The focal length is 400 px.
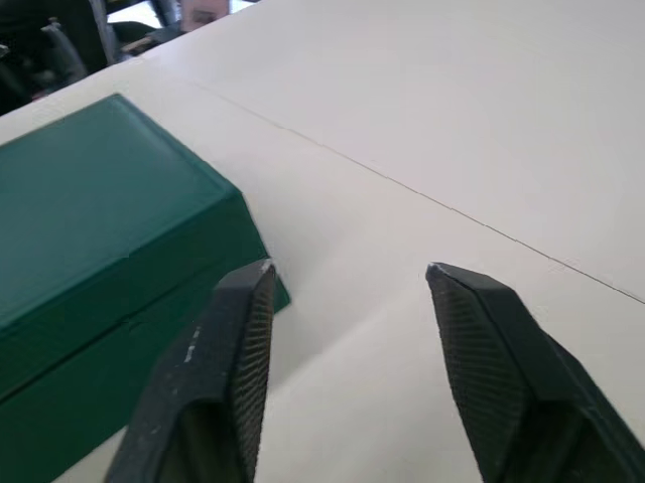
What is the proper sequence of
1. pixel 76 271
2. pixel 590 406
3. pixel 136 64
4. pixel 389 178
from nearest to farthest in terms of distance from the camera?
pixel 590 406 → pixel 76 271 → pixel 389 178 → pixel 136 64

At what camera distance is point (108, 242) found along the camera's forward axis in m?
0.149

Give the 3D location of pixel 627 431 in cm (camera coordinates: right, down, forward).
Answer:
(4.5, 2.8, 5.7)

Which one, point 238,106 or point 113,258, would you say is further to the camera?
point 238,106

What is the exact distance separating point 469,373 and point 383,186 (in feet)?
0.722

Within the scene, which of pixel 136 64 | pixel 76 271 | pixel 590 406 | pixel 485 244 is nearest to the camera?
pixel 590 406

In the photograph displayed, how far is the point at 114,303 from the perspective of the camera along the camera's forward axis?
5.76 inches

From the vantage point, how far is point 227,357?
59 mm

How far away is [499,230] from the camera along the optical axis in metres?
0.229

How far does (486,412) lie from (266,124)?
371 millimetres

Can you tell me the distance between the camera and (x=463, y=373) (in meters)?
0.079

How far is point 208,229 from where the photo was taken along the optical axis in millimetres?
155

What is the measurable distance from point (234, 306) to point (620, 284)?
0.200 meters

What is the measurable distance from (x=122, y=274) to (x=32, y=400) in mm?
61

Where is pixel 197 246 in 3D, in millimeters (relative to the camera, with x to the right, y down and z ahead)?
(-50, 2, 156)

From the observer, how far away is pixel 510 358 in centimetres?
6.1

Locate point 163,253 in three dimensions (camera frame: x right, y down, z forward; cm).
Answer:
(-6.1, 0.4, 14.9)

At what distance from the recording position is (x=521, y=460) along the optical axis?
63 millimetres

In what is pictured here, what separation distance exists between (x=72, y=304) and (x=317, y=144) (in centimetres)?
25.1

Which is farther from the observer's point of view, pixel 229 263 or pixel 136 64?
pixel 136 64

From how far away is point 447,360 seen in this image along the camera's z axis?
0.292 ft

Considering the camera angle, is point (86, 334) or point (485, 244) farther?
point (485, 244)

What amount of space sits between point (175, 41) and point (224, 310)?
32.96 inches
